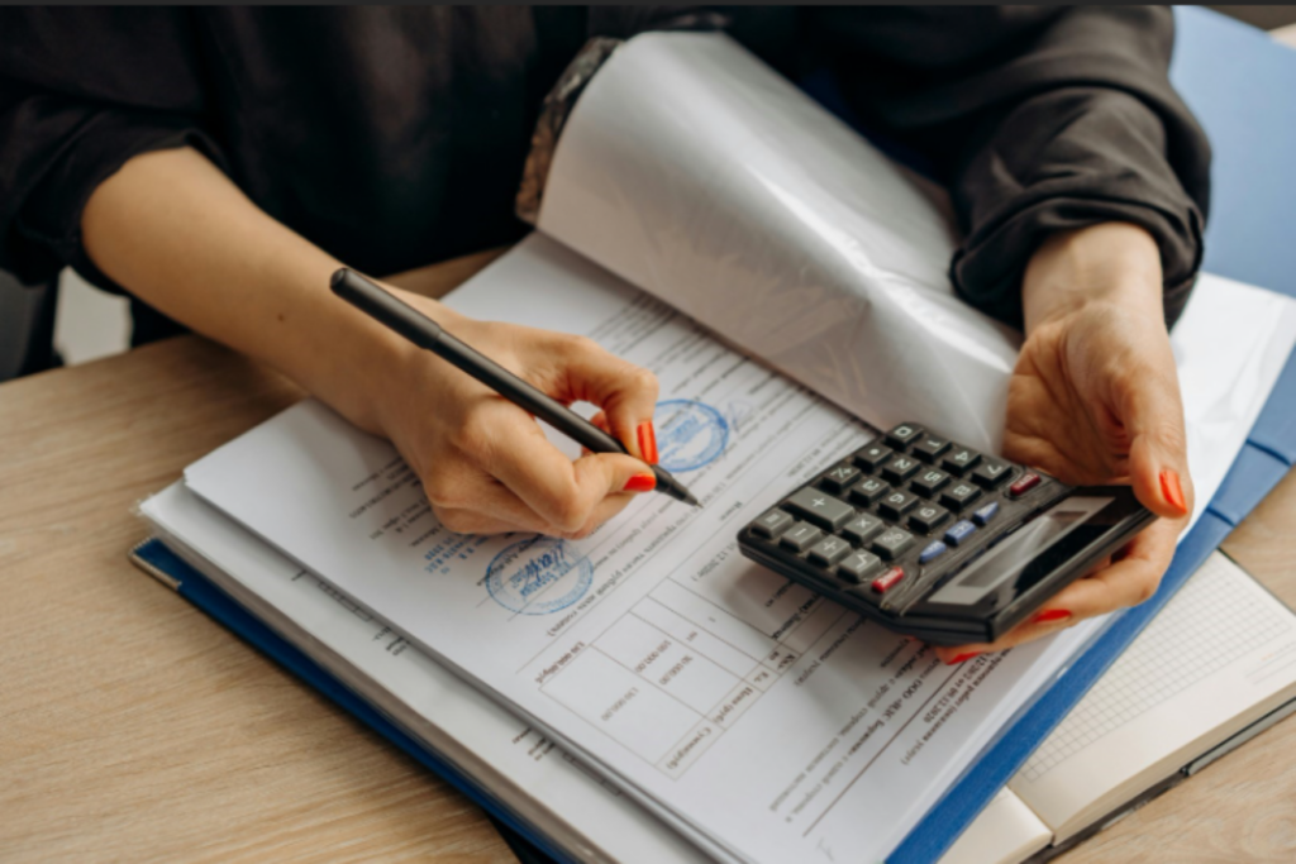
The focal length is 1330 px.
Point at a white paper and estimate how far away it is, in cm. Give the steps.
Position in the image: (773, 234)
Endpoints: (584, 91), (1004, 406)
Size in pixels = sqrt((1004 - 584)^2 + (406 - 91)^2) = 525 px
Real size: about 20.3 cm
Depth = focal length * real size / size in pixels = 1330 * 20.3 / 525 = 51.4 cm
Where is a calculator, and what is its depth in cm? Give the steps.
Position in the image: (940, 536)
Endpoints: (739, 536), (1151, 521)
Size in pixels = sqrt((1151 - 739)^2 + (536 - 521)^2) = 412 px
Real size: about 12.7 cm
Depth = focal length * real size / size in pixels = 1330 * 12.7 / 412 = 41.0 cm
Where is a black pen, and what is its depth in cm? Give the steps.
Position in the image: (486, 371)
Endpoints: (333, 275), (699, 502)
Size in pixels = sqrt((699 - 333)^2 + (502 - 275)^2) = 431 px
Real size: about 13.6 cm
Depth = focal length * real size / size in pixels = 1330 * 13.6 / 431 = 42.0 cm
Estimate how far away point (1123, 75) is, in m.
0.551
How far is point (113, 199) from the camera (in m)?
0.510
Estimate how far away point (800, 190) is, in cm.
51.8
